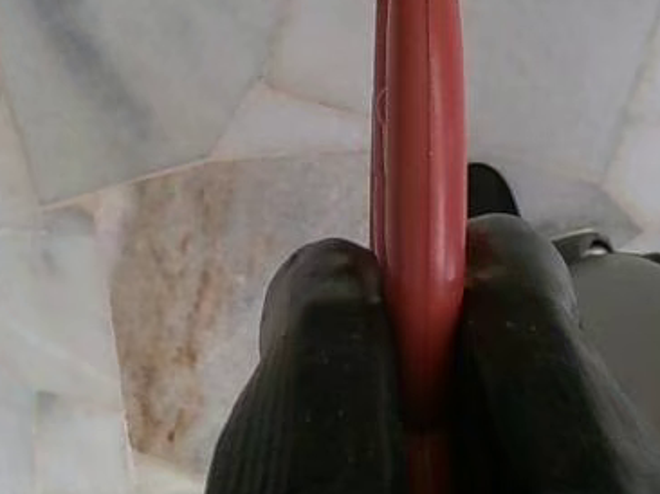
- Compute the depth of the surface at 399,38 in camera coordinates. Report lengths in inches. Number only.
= 3.0
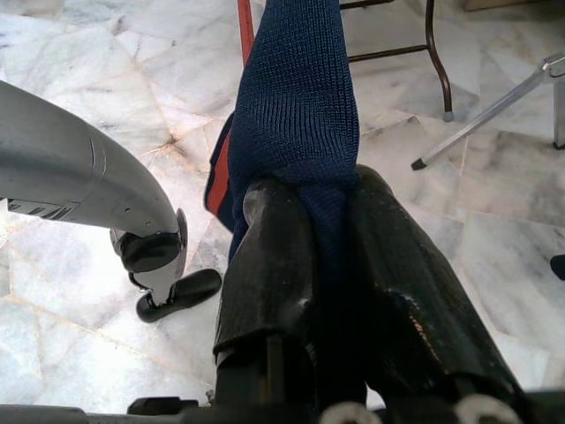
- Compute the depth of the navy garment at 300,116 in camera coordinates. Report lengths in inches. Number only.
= 3.5
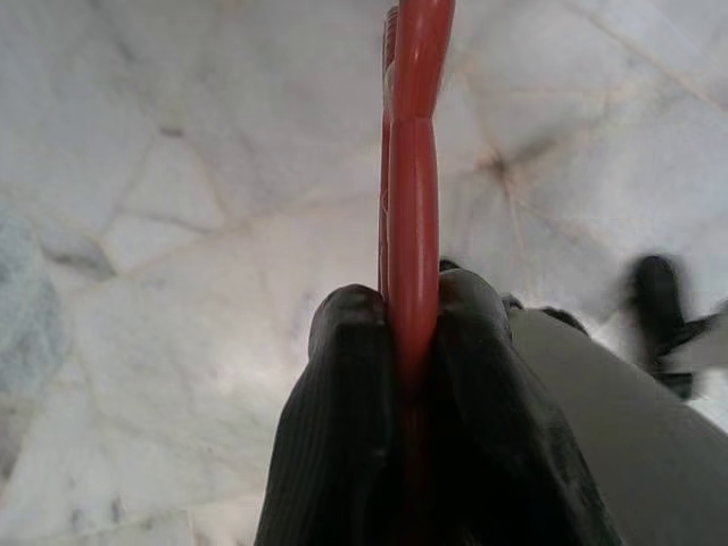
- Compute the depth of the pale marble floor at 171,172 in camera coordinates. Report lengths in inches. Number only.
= 26.3
